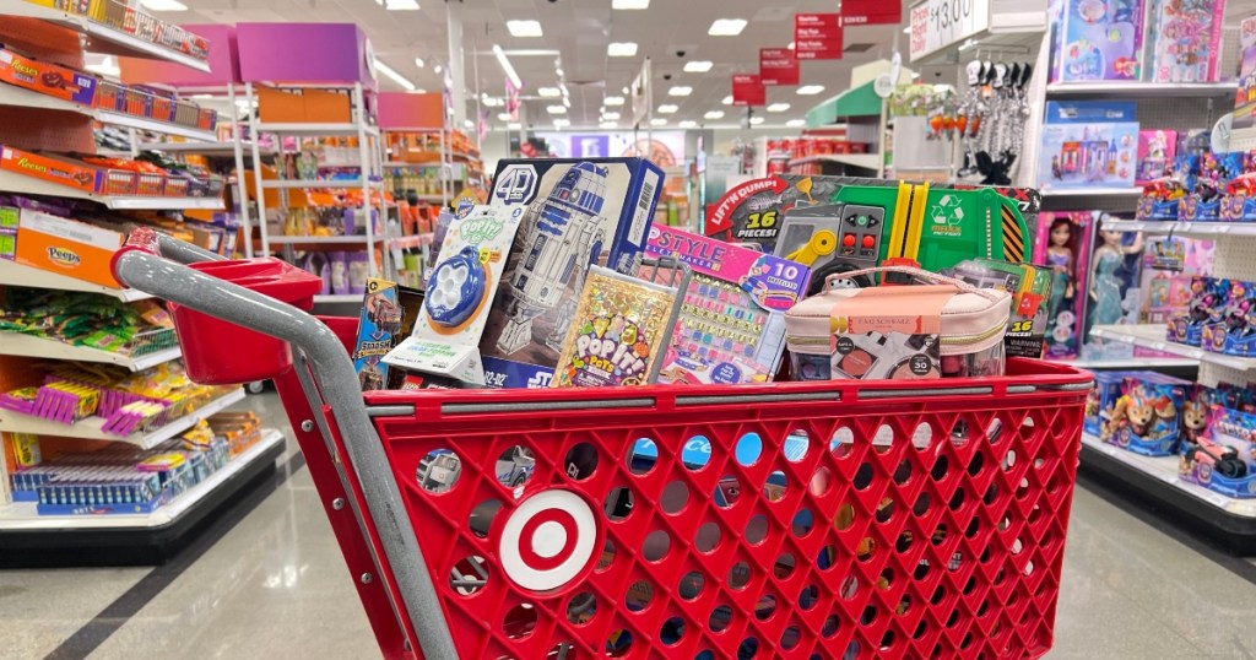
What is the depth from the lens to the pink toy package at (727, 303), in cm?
128.4
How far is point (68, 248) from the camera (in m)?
2.506
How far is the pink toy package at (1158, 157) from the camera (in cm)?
407.0
